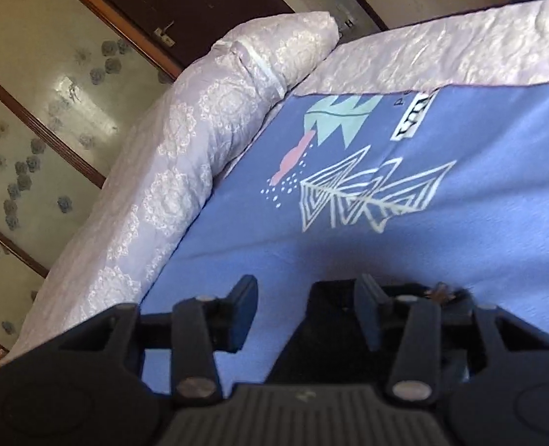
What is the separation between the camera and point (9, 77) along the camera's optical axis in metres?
1.46

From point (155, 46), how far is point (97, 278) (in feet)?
5.15

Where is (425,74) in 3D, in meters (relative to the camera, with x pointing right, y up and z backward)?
(0.147, 0.145, -0.318)

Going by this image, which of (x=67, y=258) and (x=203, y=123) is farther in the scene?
(x=67, y=258)

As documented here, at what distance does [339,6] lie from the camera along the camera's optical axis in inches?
92.26

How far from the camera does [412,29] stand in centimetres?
40.5

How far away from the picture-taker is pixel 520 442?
0.04 meters

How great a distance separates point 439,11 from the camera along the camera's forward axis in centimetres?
120.8

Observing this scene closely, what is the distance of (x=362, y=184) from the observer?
0.983ft

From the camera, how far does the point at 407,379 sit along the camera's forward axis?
0.06m

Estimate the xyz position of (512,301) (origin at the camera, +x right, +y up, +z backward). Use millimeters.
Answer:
(110, -38, -144)

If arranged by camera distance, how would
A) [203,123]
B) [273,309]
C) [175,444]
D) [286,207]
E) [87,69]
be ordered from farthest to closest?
[87,69], [203,123], [286,207], [273,309], [175,444]

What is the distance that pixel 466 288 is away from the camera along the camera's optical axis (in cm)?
16.8

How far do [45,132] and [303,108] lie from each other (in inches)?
66.82

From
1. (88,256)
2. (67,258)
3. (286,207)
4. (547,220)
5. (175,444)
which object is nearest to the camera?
(175,444)

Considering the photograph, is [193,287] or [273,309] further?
[193,287]

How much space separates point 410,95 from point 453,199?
0.15 meters

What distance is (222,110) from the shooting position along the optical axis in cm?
53.8

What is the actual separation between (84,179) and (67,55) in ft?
2.21

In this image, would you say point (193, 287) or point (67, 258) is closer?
point (193, 287)

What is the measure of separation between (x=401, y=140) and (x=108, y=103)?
5.917 feet

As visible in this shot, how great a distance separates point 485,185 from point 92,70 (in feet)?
6.39

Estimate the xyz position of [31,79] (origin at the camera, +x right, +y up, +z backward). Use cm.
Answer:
(-129.3, 72.8, -151.0)
